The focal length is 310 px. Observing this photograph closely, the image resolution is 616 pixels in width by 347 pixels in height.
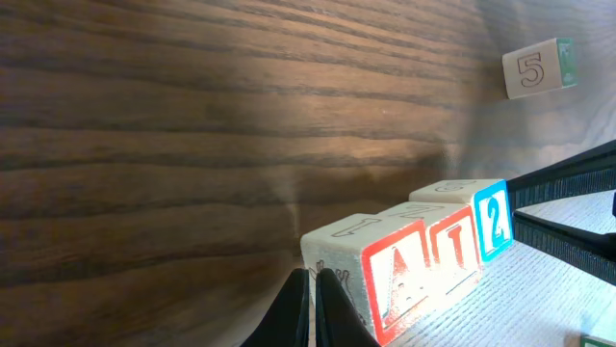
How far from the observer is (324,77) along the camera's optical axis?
0.390ft

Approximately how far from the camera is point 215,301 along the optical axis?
92 millimetres

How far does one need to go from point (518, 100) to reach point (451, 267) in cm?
17.0

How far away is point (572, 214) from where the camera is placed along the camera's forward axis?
10.93 inches

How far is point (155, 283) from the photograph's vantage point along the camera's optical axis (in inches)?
3.25

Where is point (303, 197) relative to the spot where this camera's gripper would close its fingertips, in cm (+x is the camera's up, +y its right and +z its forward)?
(2.5, -0.2, 1.6)

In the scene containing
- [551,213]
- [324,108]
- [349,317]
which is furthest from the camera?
[551,213]

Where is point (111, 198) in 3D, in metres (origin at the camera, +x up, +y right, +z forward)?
(-0.006, -0.050, 0.078)

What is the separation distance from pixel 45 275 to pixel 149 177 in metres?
0.03

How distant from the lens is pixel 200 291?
0.293ft

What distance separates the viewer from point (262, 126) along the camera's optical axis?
0.10m

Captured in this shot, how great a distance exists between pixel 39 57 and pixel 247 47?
0.05 meters

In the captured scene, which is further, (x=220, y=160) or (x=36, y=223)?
(x=220, y=160)

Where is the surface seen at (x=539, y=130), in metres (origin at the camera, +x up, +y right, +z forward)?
(0.033, 0.177, 0.240)

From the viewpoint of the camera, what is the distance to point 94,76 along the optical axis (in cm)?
7.7

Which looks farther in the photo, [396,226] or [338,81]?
[338,81]

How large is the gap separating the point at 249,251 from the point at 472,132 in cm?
14.8

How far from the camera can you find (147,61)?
8.4cm

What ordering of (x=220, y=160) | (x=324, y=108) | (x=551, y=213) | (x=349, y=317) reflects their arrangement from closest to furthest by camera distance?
(x=349, y=317) < (x=220, y=160) < (x=324, y=108) < (x=551, y=213)

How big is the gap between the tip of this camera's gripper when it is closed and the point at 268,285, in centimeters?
1.5

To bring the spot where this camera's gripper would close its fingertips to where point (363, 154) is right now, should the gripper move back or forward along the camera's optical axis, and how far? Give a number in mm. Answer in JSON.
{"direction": "forward", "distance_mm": 33}

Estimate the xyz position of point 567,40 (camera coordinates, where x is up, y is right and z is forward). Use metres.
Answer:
(0.082, 0.159, 0.192)

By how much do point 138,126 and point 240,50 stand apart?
0.04 m

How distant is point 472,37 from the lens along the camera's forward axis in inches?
7.30

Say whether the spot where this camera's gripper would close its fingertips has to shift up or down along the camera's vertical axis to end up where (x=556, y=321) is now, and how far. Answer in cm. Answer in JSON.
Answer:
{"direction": "down", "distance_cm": 8.3}

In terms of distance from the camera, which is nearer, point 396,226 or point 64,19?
point 64,19

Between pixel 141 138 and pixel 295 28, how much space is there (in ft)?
0.21
